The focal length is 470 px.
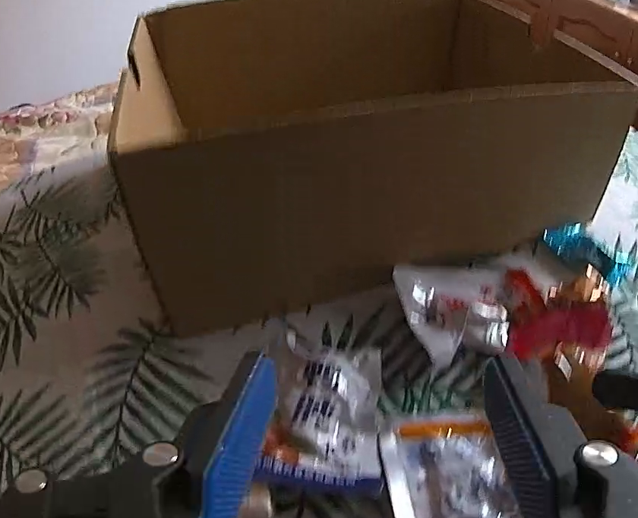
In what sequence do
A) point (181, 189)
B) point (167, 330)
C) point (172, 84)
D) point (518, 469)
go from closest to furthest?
point (518, 469) < point (181, 189) < point (167, 330) < point (172, 84)

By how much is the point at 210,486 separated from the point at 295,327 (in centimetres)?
18.5

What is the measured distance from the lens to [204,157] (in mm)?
179

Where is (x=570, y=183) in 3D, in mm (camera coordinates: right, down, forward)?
(162, -49, 268)

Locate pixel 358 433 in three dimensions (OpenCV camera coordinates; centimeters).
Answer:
(1.7, 8.2, 20.8)

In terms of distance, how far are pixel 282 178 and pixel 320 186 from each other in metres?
0.019

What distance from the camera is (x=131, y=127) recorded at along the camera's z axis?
0.208 m

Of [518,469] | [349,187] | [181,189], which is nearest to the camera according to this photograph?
[518,469]

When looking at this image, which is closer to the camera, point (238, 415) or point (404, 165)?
point (238, 415)

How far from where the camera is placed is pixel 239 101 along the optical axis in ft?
1.323

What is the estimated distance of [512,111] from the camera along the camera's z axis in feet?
0.686

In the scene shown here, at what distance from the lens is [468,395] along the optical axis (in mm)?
225

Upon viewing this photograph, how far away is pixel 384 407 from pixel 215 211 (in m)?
0.124

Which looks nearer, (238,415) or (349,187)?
(238,415)

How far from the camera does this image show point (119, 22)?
167.6 cm

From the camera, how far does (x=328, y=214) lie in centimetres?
22.2

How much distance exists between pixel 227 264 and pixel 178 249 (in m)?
0.027

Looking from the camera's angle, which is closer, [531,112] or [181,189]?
[181,189]

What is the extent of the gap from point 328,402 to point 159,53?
12.24 inches

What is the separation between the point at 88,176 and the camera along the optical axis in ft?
1.229

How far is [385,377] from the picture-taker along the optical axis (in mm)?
235

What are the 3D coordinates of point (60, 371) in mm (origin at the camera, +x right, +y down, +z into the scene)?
(-152, 65, 237)

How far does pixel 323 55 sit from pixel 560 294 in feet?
0.964
